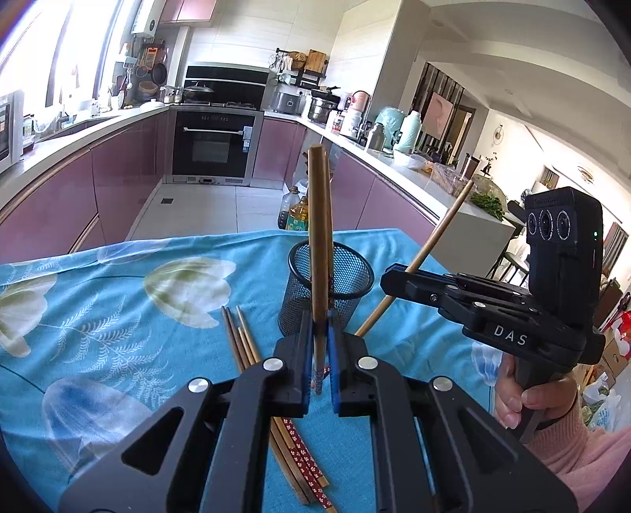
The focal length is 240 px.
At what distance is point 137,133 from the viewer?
108.2 centimetres

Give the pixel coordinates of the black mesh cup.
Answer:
[349, 276]

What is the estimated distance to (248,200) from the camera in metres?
2.132

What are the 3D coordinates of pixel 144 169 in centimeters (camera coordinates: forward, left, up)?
(139.5, 130.0, 64.6)

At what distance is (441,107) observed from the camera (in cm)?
289.6

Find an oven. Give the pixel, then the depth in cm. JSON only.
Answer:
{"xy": [215, 146], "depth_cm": 197.6}

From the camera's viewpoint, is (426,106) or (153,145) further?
(426,106)

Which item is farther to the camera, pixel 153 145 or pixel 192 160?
pixel 192 160

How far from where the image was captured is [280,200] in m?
2.297

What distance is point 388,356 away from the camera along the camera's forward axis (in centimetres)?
28.0

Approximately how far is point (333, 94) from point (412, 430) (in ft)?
7.268

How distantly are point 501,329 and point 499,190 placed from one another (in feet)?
8.540

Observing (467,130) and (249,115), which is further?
(467,130)

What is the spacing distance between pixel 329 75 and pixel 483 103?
132.06 inches

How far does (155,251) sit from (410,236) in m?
0.772

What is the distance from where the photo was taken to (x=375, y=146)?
4.198ft

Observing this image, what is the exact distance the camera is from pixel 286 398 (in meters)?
0.068

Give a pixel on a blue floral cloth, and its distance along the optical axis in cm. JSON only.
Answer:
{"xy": [118, 316], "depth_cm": 20.9}

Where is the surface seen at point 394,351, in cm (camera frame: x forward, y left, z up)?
(28.9, -10.0, -12.6)

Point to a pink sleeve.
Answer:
[572,446]

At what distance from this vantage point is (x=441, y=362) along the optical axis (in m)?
0.288

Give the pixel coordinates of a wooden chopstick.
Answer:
(317, 237)
